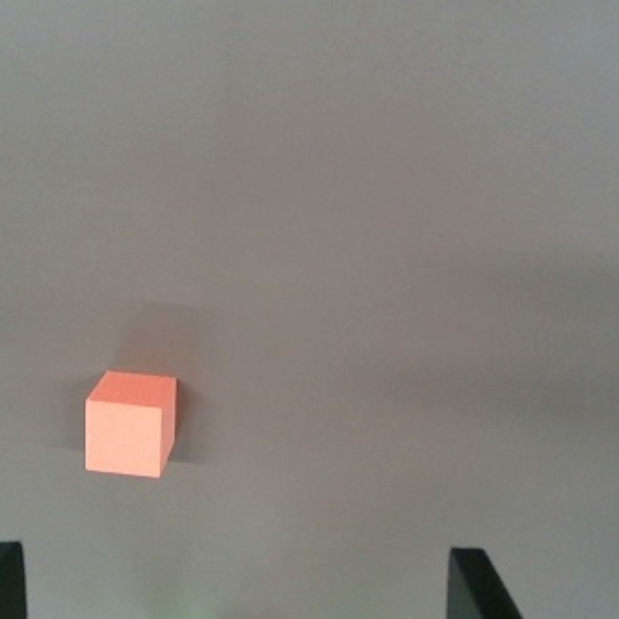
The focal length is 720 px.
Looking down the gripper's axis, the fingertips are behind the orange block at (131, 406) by 393 millimetres.
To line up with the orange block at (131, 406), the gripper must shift left.
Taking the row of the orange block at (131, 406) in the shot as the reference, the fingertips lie below it.
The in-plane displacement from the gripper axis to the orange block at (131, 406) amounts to 110 millimetres to the left and 70 millimetres down.
